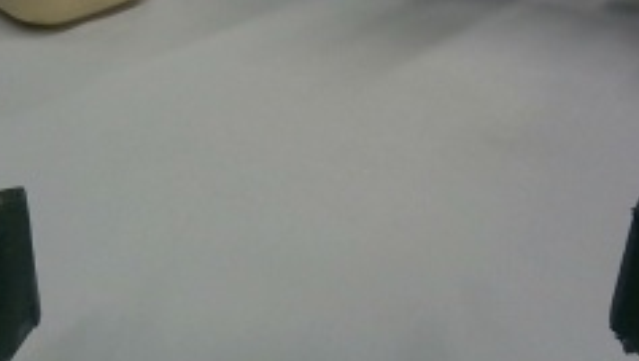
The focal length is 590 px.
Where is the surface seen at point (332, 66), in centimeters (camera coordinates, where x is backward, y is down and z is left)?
(-29.4, -5.7, -0.6)

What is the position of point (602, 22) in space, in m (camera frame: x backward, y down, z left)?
(-0.376, -0.097, -0.173)

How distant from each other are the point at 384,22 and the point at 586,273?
0.182 meters

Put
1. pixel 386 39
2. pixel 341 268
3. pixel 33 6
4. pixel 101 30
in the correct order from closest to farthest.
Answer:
pixel 341 268 → pixel 33 6 → pixel 101 30 → pixel 386 39

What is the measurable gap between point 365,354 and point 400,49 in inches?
7.39

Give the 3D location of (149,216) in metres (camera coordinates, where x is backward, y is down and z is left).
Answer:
(-0.202, 0.013, 0.060)

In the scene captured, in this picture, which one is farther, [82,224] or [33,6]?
[33,6]

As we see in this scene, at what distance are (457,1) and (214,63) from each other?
0.561ft

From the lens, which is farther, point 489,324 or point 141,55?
point 141,55

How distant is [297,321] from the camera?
0.180 metres

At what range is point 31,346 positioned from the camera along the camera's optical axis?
0.159 meters

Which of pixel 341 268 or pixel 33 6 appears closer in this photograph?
pixel 341 268

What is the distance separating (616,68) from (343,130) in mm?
174

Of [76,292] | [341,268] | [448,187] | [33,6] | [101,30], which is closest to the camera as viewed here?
[76,292]

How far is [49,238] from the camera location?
18.8 cm

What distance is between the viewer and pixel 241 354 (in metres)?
0.168

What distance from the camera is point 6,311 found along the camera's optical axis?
0.076 meters

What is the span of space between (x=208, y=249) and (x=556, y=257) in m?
0.125

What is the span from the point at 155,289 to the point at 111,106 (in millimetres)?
100

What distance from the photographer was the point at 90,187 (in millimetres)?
208

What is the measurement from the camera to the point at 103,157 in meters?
0.221

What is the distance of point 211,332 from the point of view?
0.565 feet

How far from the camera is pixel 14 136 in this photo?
22.2cm
